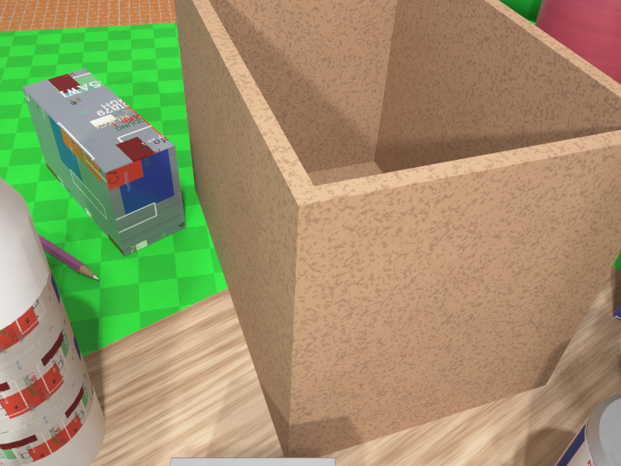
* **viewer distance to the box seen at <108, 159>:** 0.46 metres
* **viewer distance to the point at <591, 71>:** 0.33 metres
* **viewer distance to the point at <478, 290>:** 0.32 metres
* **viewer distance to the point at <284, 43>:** 0.51 metres
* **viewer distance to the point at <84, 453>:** 0.37 metres
